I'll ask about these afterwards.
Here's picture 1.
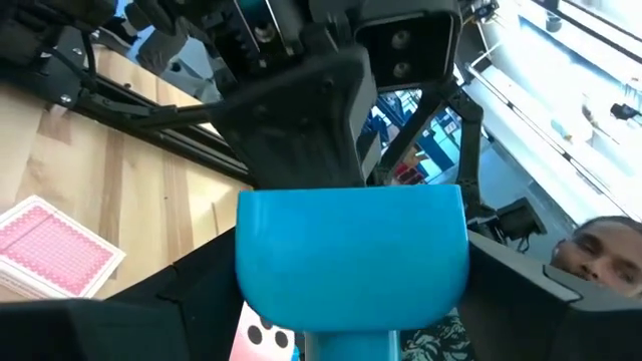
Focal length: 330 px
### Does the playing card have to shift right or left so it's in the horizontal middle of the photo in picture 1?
right

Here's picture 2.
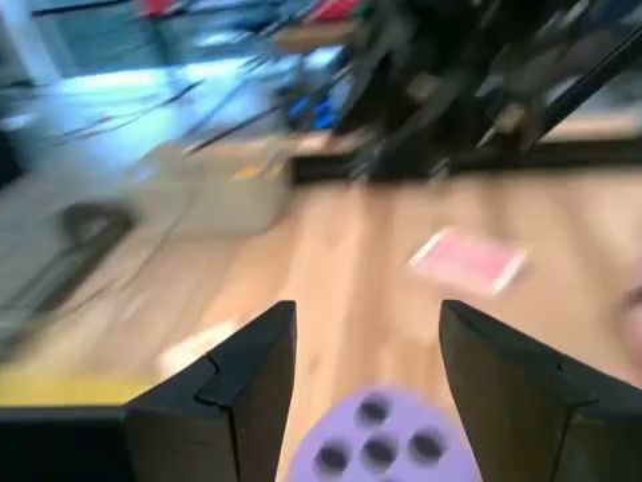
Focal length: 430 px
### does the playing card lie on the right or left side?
right

